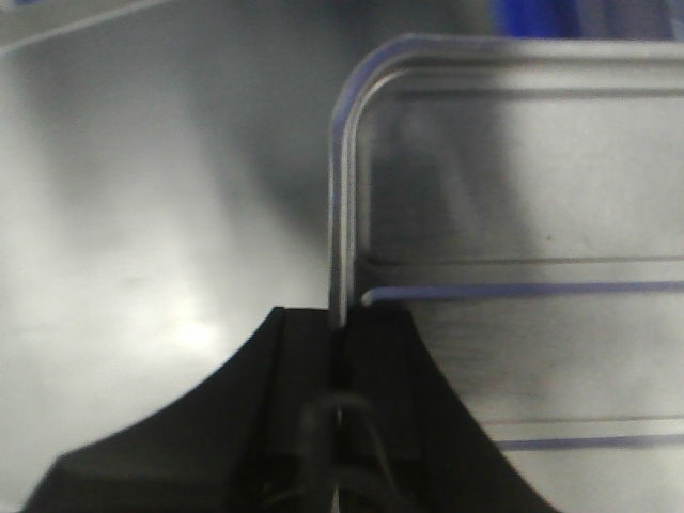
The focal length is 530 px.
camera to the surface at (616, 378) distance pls 14.4 centimetres
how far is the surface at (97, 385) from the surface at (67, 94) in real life 12.2 centimetres
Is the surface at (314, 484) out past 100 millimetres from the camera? No
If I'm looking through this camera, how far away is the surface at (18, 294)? 21.9 centimetres
